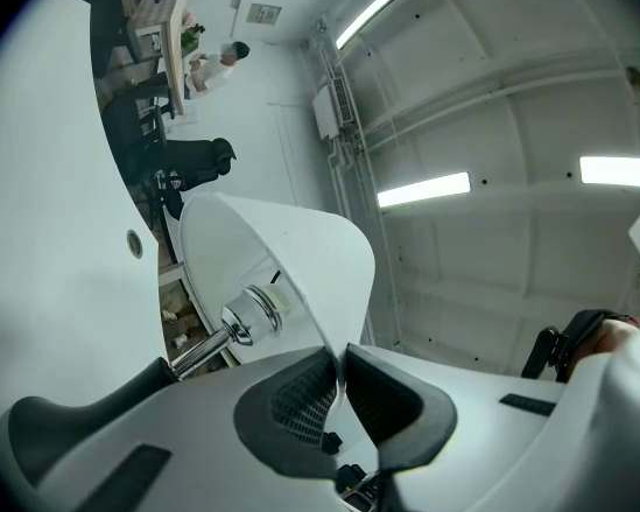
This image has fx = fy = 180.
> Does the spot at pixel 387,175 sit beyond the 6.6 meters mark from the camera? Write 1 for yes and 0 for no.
0
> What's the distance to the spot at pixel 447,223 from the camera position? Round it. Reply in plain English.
The spot at pixel 447,223 has a depth from the camera of 2.3 meters.
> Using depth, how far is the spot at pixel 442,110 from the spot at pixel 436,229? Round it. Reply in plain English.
The 3D distance between the spot at pixel 442,110 and the spot at pixel 436,229 comes to 1.8 meters.
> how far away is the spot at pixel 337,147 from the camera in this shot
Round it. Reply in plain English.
The spot at pixel 337,147 has a depth from the camera of 2.7 meters.
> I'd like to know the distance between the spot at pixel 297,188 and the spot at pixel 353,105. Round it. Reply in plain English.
distance from the spot at pixel 297,188 to the spot at pixel 353,105 is roughly 1.7 meters
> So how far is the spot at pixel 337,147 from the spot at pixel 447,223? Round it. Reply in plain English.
Taking depth into account, the spot at pixel 337,147 and the spot at pixel 447,223 are 2.2 meters apart.
